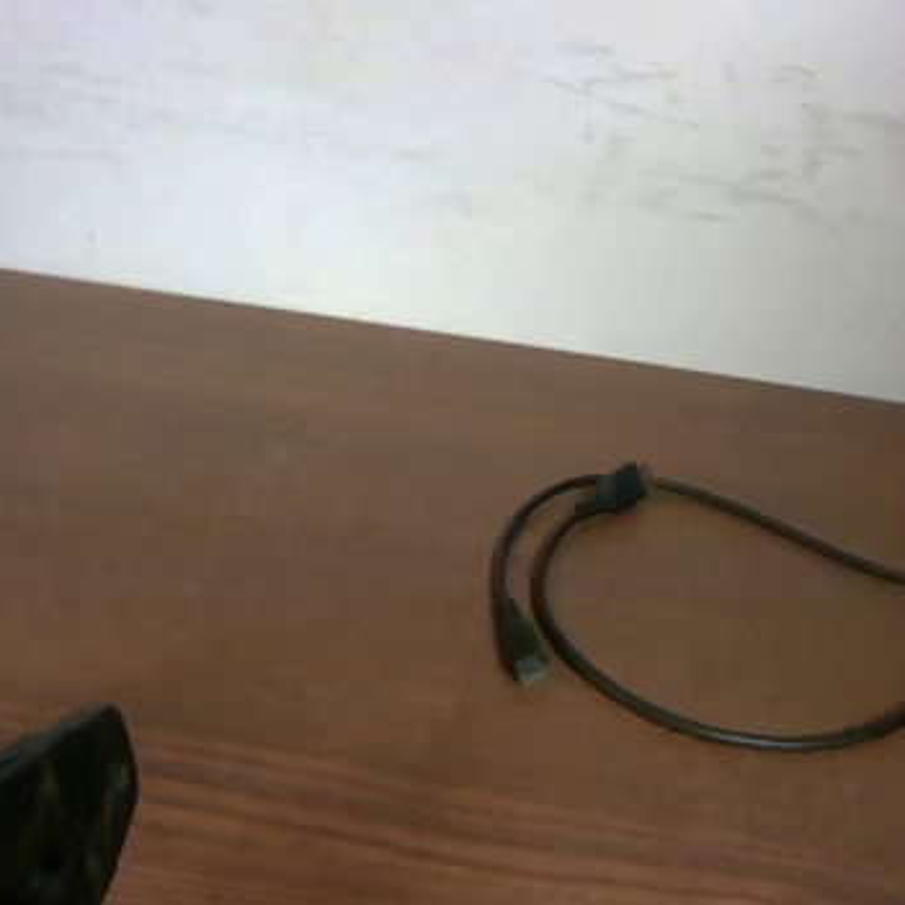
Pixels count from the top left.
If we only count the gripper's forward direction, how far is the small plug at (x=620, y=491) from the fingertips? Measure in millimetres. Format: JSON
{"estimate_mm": 329}
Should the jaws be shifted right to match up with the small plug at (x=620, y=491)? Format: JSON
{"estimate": true}
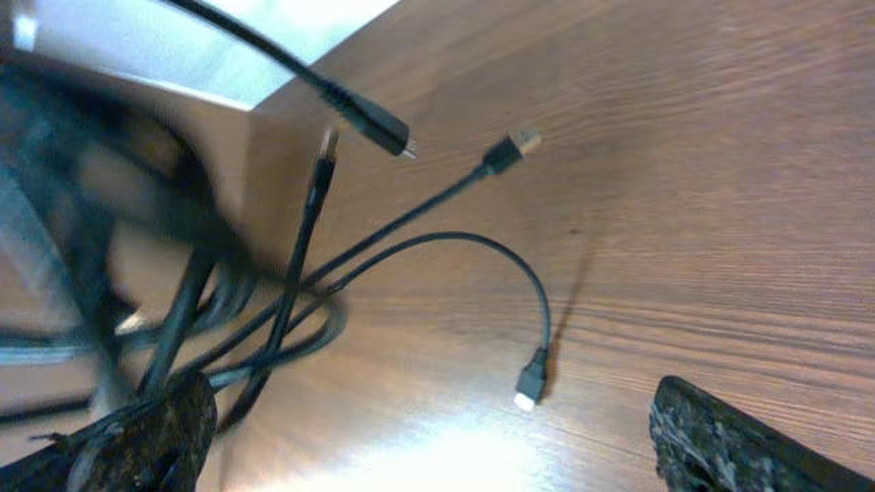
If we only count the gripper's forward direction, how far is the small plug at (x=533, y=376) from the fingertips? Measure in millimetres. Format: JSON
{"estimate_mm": 220}
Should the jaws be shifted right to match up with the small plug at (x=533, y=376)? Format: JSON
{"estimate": true}
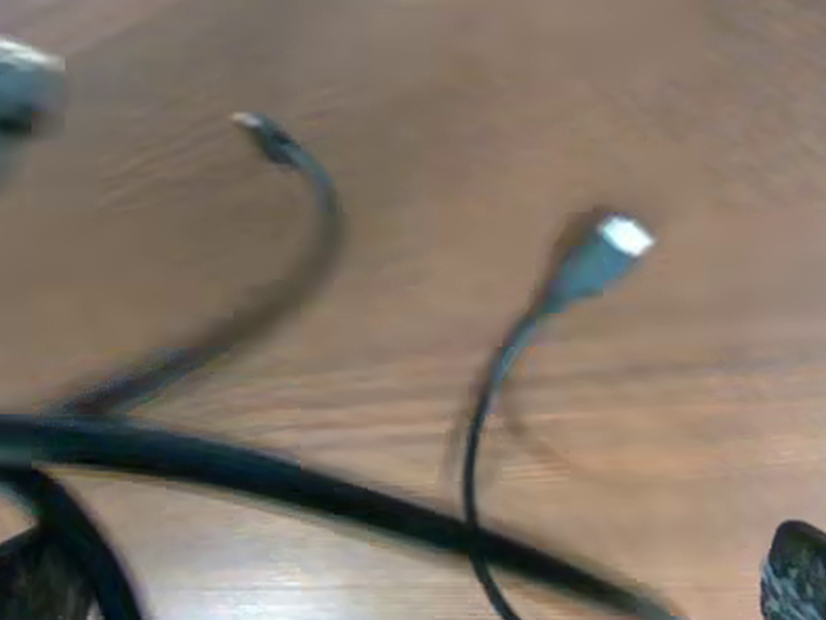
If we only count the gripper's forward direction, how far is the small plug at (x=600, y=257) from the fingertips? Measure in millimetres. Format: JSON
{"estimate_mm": 209}
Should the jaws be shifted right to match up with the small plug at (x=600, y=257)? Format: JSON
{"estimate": true}
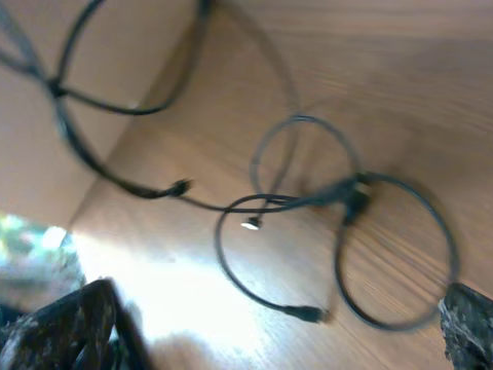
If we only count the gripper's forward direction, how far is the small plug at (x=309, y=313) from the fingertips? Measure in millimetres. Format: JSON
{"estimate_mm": 203}
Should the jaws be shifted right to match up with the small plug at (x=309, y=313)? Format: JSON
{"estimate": true}
